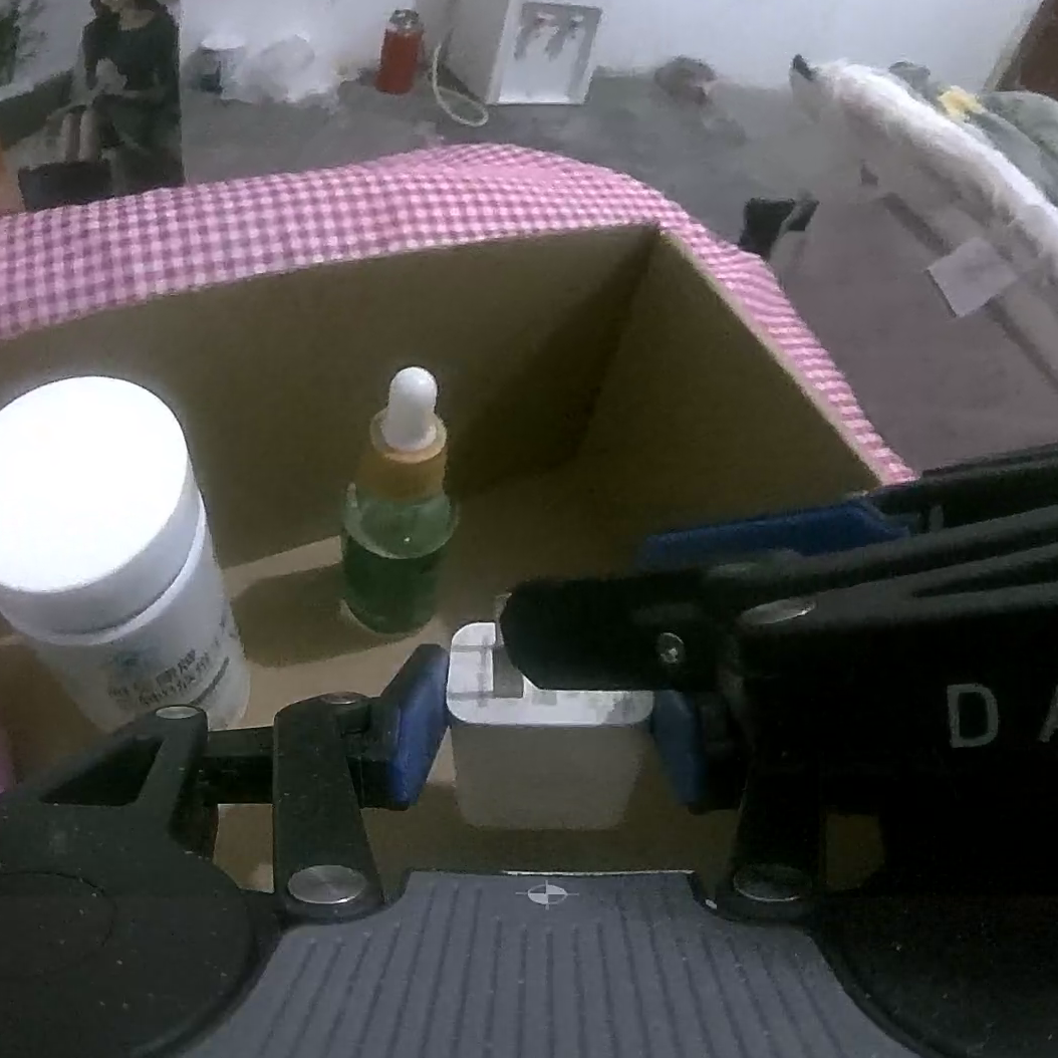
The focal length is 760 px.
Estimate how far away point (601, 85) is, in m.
1.635
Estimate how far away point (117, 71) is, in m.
0.719
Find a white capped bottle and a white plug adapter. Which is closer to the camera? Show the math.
White capped bottle: pixel (97, 532), depth ≈ 11.4 cm
White plug adapter: pixel (544, 763), depth ≈ 13.5 cm
Comparison: 11.4 < 13.5
Answer: white capped bottle
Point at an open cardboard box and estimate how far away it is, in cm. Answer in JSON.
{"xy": [680, 391], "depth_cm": 21.8}
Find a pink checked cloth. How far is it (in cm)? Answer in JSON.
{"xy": [268, 221], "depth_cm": 30.8}
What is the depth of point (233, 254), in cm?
29.3
